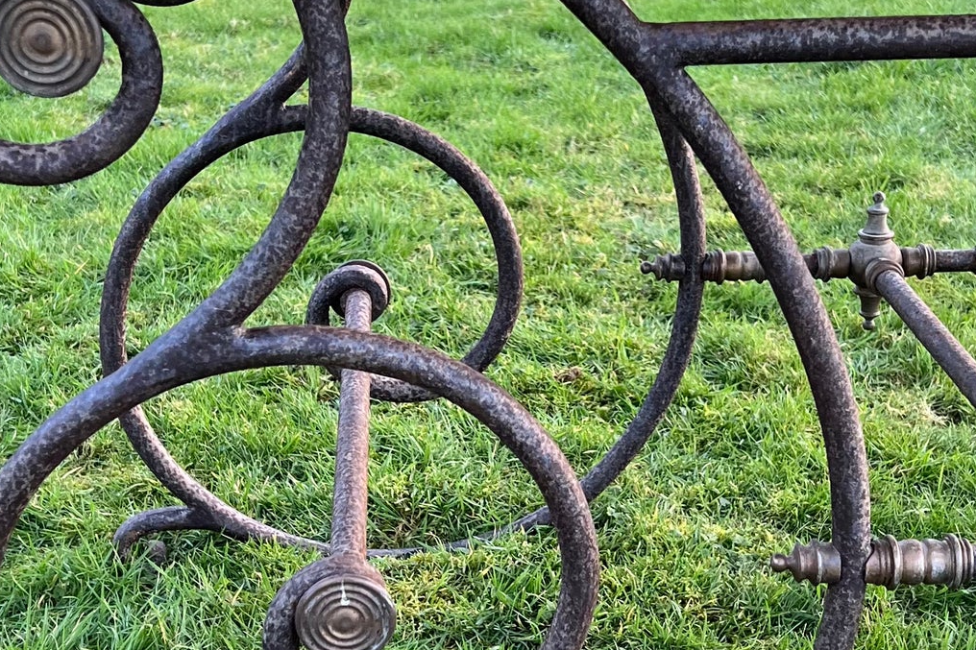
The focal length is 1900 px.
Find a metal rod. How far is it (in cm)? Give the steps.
Position in the image: (353, 443)
Opposite edges: (347, 554), (355, 287)
Apparent span = √((355 - 347)² + (554 - 287)²) = 267 px
Physical span ≈ 18.8 cm
Distance from the camera = focal length · physical span / apparent span = 1900 · 18.8 / 267 = 133.8 cm
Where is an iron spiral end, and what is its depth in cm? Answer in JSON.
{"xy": [43, 37], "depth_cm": 105.1}
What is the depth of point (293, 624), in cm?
112.0
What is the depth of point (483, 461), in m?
1.76
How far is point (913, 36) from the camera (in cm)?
107.9
